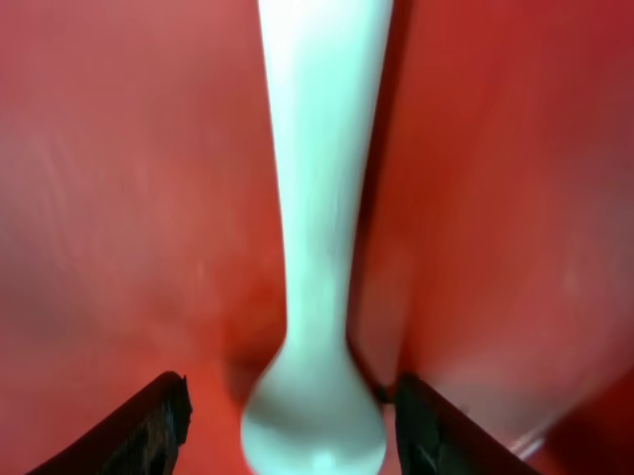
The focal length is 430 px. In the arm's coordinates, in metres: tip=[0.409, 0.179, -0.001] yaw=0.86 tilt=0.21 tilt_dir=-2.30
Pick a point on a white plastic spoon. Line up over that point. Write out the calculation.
White plastic spoon: pixel (312, 426)
Spot straight below the gripper: (288, 390)
Gap right in the image ~ 0.006 m
Gap up in the image ~ -0.008 m
Image right, in the arm's axes = (cos(yaw), sin(yaw)) = (cos(0.86), sin(0.86)) = (0.652, 0.758)
Image up, in the arm's axes = (-sin(yaw), cos(yaw)) = (-0.758, 0.652)
Move = gap right * image right + gap up * image up = 0.006 * (0.652, 0.758) + (-0.008) * (-0.758, 0.652) = (0.010, -0.001) m
Goal = tip + move = (0.409, 0.179) + (0.010, -0.001) = (0.419, 0.178) m
Distance to move = sqrt(0.010**2 + (-0.001)**2) = 0.010 m
Lined up before the move (within 0.02 m)? 0.010 < 0.02, so yes
